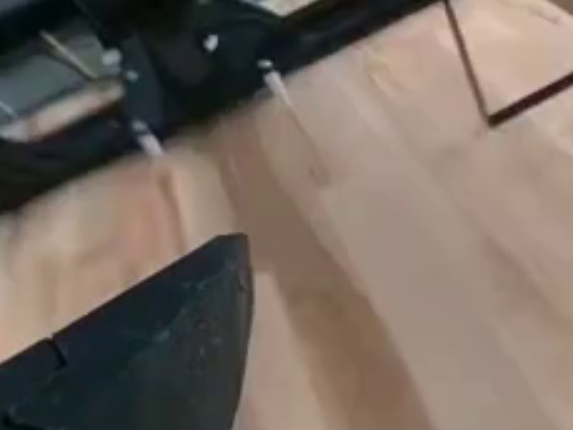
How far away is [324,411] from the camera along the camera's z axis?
1.235ft

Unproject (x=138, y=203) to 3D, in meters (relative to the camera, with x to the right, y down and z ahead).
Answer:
(-0.101, -0.010, 0.594)

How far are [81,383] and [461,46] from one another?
47.6 cm

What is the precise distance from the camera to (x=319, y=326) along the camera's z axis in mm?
420

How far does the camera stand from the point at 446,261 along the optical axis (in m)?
0.414

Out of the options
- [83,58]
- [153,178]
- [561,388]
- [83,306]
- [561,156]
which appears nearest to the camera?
[561,388]

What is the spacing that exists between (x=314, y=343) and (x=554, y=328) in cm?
12.1

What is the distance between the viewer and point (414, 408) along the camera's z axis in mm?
354

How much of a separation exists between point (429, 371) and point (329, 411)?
0.049m

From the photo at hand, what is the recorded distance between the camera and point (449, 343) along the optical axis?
37.3 centimetres

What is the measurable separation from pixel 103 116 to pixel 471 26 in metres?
0.311

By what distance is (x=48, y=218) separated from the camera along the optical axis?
2.062 feet

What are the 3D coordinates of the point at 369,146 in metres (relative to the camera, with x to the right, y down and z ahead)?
(0.055, -0.045, 0.525)

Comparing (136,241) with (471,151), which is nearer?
(471,151)

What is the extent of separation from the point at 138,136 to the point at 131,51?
0.349 feet

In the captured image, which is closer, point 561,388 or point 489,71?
point 561,388

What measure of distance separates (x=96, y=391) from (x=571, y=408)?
285 millimetres

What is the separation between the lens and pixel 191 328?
0.086 meters

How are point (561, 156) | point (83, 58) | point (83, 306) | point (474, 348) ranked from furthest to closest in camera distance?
point (83, 58)
point (83, 306)
point (561, 156)
point (474, 348)

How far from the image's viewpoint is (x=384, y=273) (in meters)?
0.426

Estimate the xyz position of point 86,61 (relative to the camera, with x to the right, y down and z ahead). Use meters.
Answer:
(-0.207, -0.163, 0.874)

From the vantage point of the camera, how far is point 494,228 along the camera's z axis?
0.415 m

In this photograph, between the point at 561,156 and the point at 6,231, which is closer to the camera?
the point at 561,156
